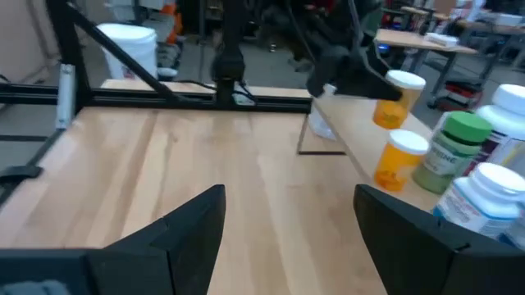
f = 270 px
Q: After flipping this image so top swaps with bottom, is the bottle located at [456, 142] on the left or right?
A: Right
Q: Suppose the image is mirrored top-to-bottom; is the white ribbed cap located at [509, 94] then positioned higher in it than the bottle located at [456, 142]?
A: No
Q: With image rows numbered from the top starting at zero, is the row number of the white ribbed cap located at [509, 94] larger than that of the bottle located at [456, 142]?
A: No
